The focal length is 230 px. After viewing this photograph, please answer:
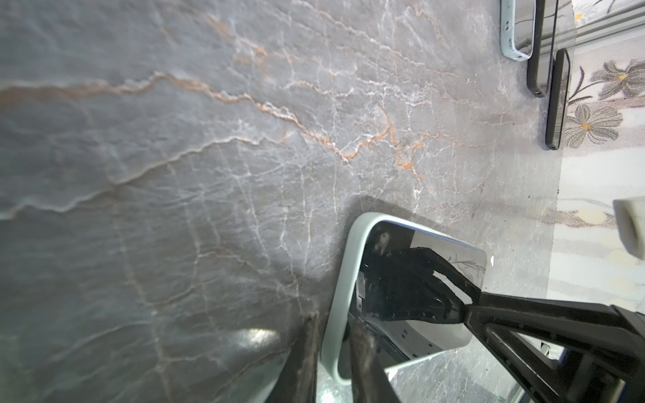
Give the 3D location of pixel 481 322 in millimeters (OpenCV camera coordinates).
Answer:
(110, 84, 164)

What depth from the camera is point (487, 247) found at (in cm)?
23.6

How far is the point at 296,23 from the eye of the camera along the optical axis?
3.33 inches

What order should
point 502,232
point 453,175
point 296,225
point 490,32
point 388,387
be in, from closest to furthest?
1. point 388,387
2. point 296,225
3. point 453,175
4. point 490,32
5. point 502,232

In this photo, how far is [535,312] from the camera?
152 mm

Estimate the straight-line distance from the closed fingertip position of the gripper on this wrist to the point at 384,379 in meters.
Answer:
0.04

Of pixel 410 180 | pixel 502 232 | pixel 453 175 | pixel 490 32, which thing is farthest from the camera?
pixel 502 232

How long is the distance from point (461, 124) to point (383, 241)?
0.12m

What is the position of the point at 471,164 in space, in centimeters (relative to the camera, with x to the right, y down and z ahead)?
(12.2, -2.8, 19.5)

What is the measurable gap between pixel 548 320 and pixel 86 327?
8.57 inches

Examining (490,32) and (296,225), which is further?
(490,32)

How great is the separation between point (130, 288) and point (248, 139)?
0.05m

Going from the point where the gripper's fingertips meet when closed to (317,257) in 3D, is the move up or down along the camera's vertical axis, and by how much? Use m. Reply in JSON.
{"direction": "up", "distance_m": 0.027}

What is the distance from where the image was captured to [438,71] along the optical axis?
0.15 meters

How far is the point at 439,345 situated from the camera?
0.16 meters

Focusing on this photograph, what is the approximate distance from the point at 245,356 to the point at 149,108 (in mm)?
81

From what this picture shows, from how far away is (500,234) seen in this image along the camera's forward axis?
26.0 centimetres

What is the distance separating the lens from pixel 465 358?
0.22 m

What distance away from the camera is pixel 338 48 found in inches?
3.83

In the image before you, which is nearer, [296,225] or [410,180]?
[296,225]

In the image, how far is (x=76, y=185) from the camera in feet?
0.17

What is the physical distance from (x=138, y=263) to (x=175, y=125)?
0.121 ft

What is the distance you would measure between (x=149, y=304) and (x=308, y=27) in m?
0.10

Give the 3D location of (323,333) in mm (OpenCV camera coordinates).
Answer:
(-3, 58, 103)

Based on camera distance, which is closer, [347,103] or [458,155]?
[347,103]

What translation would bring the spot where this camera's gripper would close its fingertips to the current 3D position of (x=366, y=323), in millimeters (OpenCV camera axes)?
(19, 7, 17)

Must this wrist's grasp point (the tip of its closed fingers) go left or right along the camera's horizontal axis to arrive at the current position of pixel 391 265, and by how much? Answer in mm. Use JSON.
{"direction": "right", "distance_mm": 34}
